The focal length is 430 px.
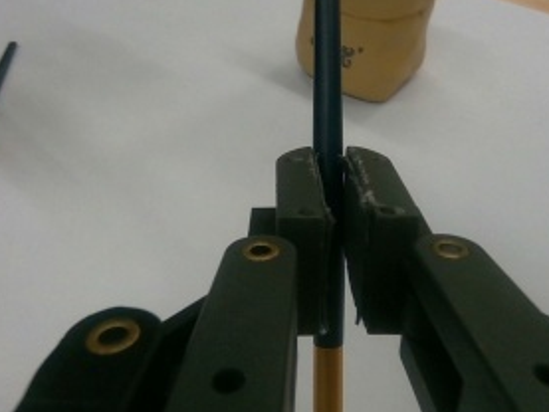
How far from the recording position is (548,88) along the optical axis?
0.275 metres

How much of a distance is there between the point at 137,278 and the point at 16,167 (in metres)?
0.120

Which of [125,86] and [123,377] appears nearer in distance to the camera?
[123,377]

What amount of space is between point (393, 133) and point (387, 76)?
0.036 meters

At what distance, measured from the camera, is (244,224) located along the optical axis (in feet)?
0.735

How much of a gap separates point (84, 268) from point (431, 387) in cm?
18.8

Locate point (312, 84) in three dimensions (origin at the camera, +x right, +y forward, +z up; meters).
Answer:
(0.026, 0.296, 0.084)

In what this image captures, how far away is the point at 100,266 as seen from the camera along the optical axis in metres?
0.216

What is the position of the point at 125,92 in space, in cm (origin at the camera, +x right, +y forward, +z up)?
(-10.3, 30.5, 8.0)

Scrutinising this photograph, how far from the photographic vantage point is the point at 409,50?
0.832 feet

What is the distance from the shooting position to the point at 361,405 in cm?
16.6

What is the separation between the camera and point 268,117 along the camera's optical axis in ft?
0.905

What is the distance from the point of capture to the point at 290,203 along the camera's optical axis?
0.084 metres

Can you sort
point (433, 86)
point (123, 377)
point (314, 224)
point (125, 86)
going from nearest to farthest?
point (123, 377)
point (314, 224)
point (433, 86)
point (125, 86)

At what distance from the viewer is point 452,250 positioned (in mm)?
73

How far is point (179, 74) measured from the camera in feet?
1.026

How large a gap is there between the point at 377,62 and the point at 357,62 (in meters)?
0.012

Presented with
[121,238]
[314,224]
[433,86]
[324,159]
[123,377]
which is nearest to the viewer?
[123,377]

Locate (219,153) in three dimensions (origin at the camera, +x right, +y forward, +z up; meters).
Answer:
(-0.033, 0.259, 0.031)

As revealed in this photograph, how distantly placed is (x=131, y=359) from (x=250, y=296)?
18 mm

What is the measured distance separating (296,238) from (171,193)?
0.173 meters

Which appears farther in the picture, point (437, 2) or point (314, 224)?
point (437, 2)

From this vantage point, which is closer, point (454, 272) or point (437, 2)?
point (454, 272)
